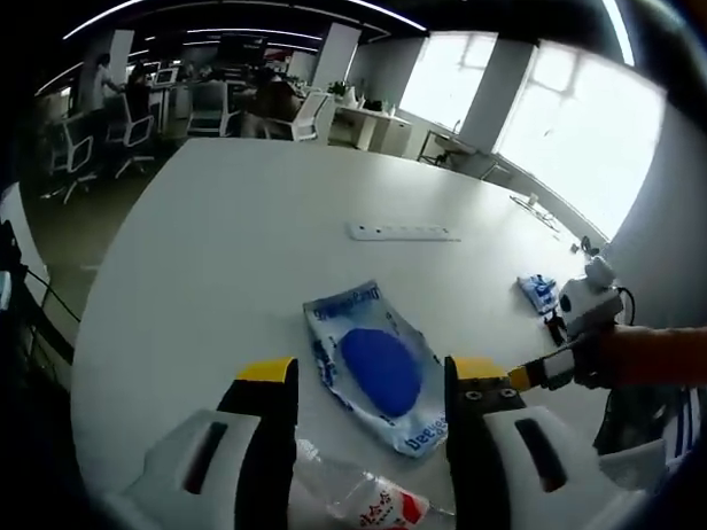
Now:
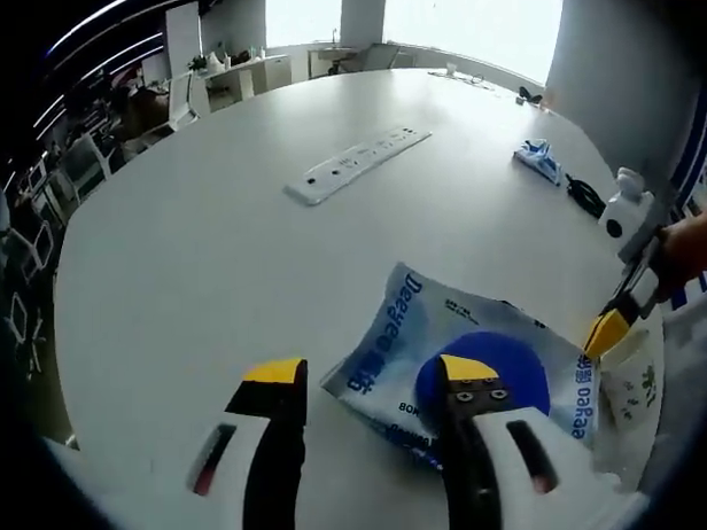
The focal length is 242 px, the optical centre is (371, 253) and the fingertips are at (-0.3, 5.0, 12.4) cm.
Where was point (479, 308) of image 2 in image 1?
[403, 327]
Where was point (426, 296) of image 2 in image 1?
[377, 303]
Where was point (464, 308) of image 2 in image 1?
[394, 321]
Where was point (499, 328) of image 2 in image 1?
[409, 345]
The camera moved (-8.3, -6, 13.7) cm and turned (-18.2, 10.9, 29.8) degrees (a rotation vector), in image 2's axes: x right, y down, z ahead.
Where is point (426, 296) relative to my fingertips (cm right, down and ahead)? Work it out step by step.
Same point in image 1: (377, 303)
Lens distortion: small
Without the rotation = (377, 303) rotated by (18.2, -10.9, -29.8) degrees = (337, 231)
Parallax in x = 337 - 426 = -89 px
Pixels from centre = 337 - 371 = -34 px
Depth = (focal length · move right - pixels from centre · move ahead) / parallax = (242 · (-8.3) - (-34) · 13.7) / (-89) = (-2008.6 - (-465.8)) / (-89) = -1542.8 / (-89) = 17.3 cm
Right of the camera = (x - centre x) · depth / focal length = (426 - 371) · 17.3 / 242 = 3.9 cm
Down from the camera = (y - centre y) · depth / focal length = (296 - 253) · 17.3 / 242 = 3.1 cm
Offset = (right, down, depth) - fingertips = (3.9, 3.1, 17.3) - (-0.3, 5.0, 12.4) = (4.2, -1.9, 4.9) cm
Between the fingers? no
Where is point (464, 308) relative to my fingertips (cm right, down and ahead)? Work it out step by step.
Same point in image 1: (394, 321)
Lens distortion: small
Without the rotation = (394, 321) rotated by (18.2, -10.9, -29.8) degrees = (360, 237)
Parallax in x = 360 - 464 = -104 px
Pixels from centre = 360 - 371 = -11 px
Depth = (focal length · move right - pixels from centre · move ahead) / parallax = (242 · (-8.3) - (-11) · 13.7) / (-104) = (-2008.6 - (-150.7)) / (-104) = -1857.9 / (-104) = 17.9 cm
Right of the camera ≈ 7.4 cm
Down from the camera ≈ 4.3 cm
Offset = (right, down, depth) - fingertips = (7.4, 4.3, 17.9) - (-0.3, 5.0, 12.4) = (7.7, -0.7, 5.5) cm
Between the fingers? no
